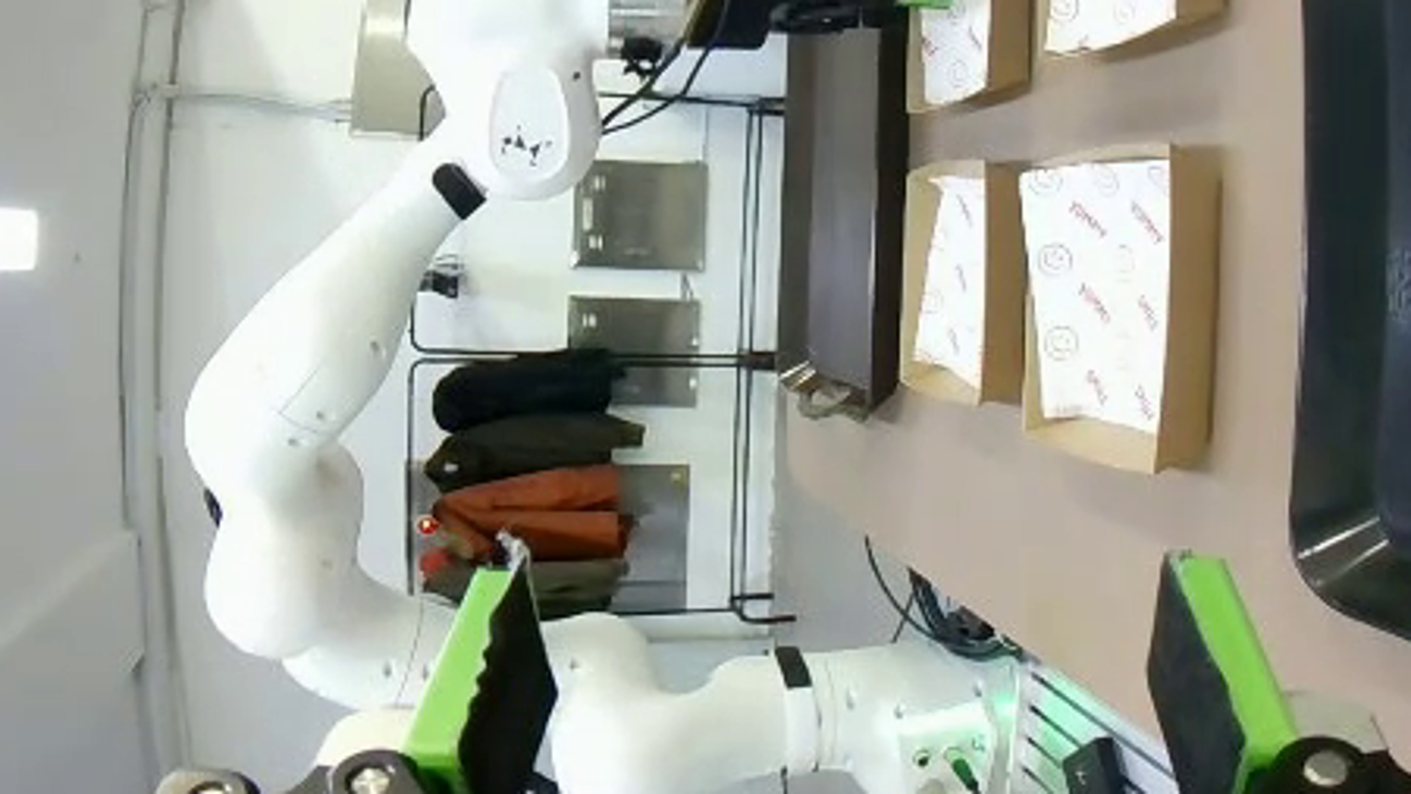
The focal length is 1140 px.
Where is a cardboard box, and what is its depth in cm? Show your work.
Position in the image: (995, 371)
Endpoints: (964, 161), (964, 403)
Apparent size = 403 − 161 = 242 px
Physical size ≈ 15.3 cm
Depth = focal length × physical size ÷ apparent size = 1140 × 15.3 ÷ 242 = 72.1 cm
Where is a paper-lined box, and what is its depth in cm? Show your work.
Position in the image: (1120, 221)
Endpoints: (1119, 149), (1119, 466)
Apparent size = 466 − 149 = 317 px
Physical size ≈ 14.9 cm
Depth = focal length × physical size ÷ apparent size = 1140 × 14.9 ÷ 317 = 53.6 cm
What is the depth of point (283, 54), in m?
3.866
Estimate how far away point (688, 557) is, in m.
4.256
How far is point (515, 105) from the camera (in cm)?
68.6
